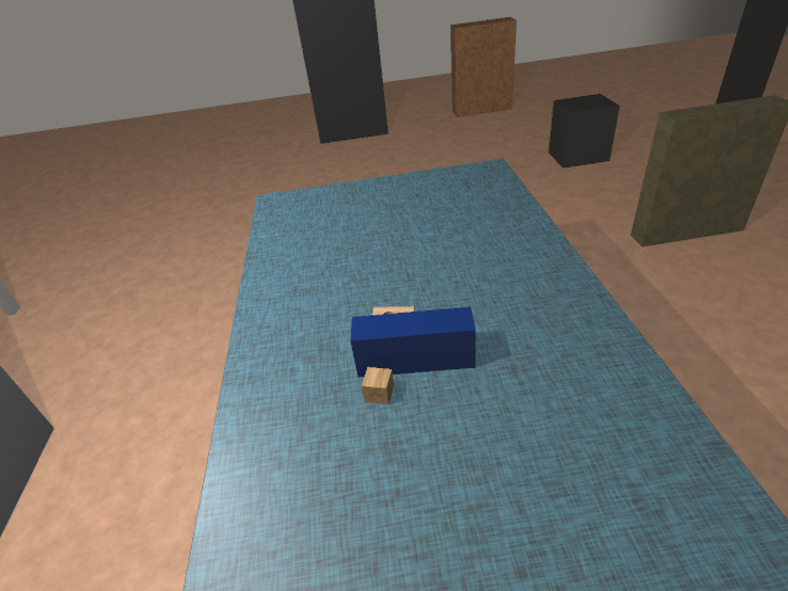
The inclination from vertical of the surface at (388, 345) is 0°.
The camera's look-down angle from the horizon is 38°.
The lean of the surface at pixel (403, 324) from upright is 90°.
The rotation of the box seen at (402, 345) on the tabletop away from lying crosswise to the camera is 1°.
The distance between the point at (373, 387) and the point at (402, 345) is 9.0 cm.
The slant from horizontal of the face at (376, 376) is 0°.
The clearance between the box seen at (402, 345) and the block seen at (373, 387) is 1.7 cm.
